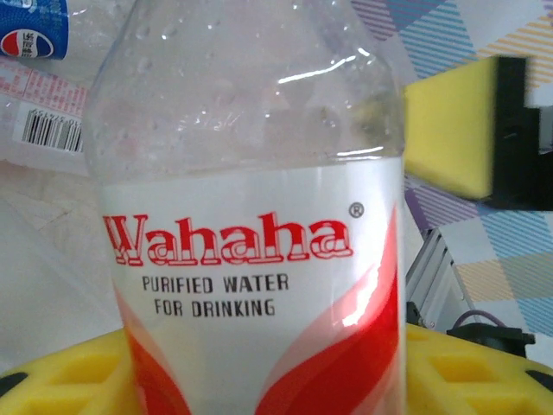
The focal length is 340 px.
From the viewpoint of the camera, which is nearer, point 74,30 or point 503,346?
point 74,30

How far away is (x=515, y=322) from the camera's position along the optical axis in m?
0.637

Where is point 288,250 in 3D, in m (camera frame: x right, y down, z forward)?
(0.002, 0.006, 0.051)

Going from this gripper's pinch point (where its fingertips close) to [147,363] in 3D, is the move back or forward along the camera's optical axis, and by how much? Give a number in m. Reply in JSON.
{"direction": "back", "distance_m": 0.034}

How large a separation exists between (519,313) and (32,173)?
771mm

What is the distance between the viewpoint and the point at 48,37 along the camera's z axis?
20.5 cm

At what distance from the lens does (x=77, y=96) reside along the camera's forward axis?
0.630ft

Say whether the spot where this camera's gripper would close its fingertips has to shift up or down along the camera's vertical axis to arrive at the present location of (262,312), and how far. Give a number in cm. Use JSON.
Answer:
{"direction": "up", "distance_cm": 2.0}

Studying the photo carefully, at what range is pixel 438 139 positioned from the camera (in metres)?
0.138

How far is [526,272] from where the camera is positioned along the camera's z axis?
23.25 inches

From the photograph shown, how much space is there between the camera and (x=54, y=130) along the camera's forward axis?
183 millimetres

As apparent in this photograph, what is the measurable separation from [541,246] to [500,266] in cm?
7.3

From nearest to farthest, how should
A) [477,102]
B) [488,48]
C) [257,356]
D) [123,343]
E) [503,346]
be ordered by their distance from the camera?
[257,356] → [123,343] → [477,102] → [503,346] → [488,48]

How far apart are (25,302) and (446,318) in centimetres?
59.5

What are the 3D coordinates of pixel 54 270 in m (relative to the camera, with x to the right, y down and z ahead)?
(-0.136, 0.038, 0.210)

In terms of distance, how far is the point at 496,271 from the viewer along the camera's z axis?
24.41 inches

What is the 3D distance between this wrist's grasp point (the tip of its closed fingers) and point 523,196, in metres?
0.120

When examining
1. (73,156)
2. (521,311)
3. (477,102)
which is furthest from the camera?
(521,311)

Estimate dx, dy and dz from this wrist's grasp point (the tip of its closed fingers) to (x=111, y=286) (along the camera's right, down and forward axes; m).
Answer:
(-0.110, 0.018, 0.138)

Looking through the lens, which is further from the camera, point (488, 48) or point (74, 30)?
point (488, 48)

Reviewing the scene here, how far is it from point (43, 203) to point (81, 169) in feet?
0.133

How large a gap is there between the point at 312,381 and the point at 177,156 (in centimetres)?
4.4

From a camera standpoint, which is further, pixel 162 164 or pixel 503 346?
pixel 503 346

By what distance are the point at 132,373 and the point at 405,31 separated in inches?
24.92

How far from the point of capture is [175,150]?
62 mm

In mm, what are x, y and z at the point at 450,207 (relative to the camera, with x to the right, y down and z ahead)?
(330, -3, 622)

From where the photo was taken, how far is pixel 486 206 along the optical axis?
14.2 cm
